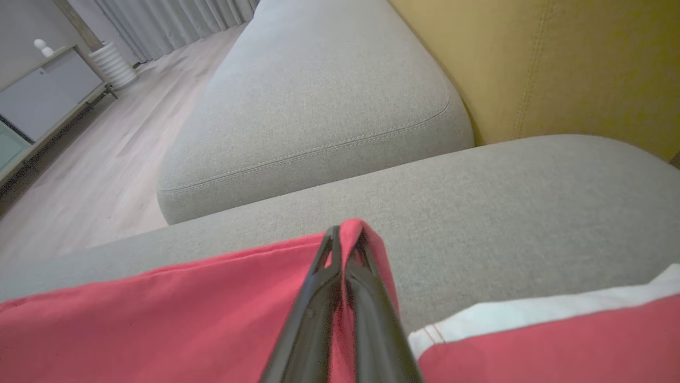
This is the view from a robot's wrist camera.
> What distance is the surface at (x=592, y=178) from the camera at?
20.6 cm
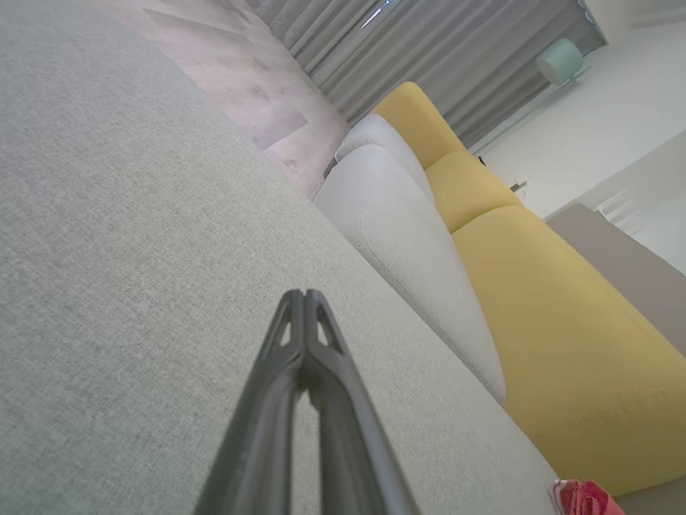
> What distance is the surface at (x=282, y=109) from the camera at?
196.9 cm
